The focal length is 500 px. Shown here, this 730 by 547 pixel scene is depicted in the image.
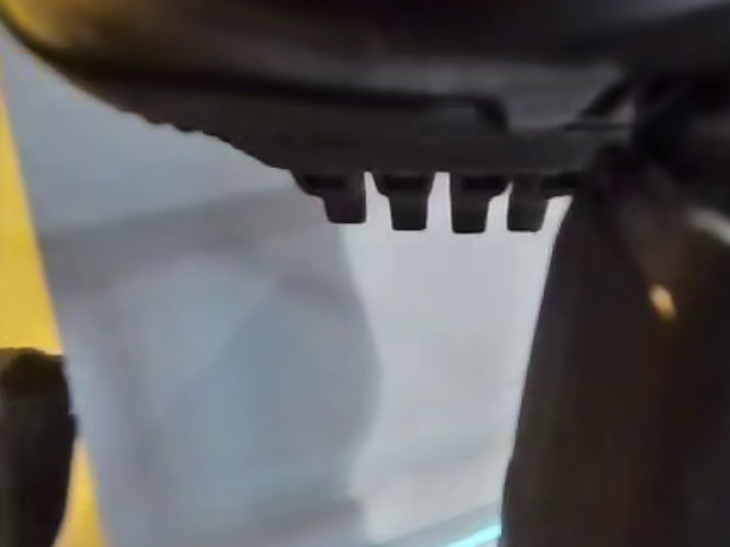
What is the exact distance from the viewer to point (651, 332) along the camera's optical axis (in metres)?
0.044

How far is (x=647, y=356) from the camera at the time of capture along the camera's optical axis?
0.044 metres

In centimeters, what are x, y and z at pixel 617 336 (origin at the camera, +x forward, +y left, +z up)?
(4.7, -2.5, -0.6)

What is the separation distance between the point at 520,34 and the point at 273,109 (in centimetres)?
2.4

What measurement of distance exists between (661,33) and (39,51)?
0.184 ft

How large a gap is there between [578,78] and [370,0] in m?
0.019

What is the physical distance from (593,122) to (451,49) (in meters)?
0.015

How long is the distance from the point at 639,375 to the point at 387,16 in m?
0.039

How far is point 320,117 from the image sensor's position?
0.050 metres

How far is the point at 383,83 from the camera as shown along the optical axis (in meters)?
0.044

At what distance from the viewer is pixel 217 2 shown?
0.043 meters

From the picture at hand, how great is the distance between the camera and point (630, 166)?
0.150 ft

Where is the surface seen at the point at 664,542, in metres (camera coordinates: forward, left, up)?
(0.044, -0.028, -0.026)

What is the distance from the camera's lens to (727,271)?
0.126 ft

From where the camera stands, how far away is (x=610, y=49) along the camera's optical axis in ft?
0.128

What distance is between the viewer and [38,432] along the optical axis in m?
0.336

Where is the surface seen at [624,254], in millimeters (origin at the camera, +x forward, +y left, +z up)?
(46, -25, 2)
